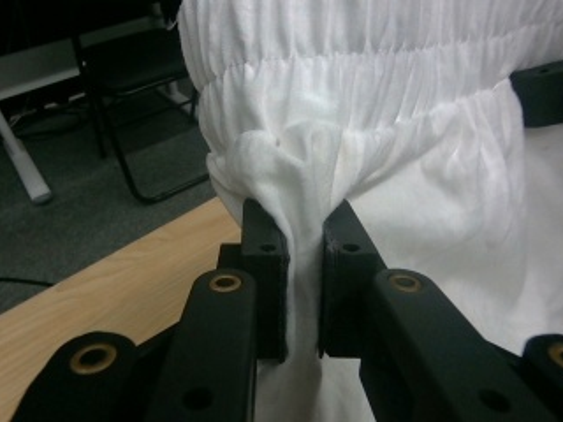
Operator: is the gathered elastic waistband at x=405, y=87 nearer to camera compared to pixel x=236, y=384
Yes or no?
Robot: No
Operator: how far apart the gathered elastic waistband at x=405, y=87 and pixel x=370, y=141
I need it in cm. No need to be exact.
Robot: Around 3 cm
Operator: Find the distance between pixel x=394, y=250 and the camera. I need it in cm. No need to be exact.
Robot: Around 13 cm
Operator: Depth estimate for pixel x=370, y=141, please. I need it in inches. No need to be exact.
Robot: Around 5 in
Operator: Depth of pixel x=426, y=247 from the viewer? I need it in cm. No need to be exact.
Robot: Around 13 cm
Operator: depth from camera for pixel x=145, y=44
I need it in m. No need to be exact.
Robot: Around 1.31 m
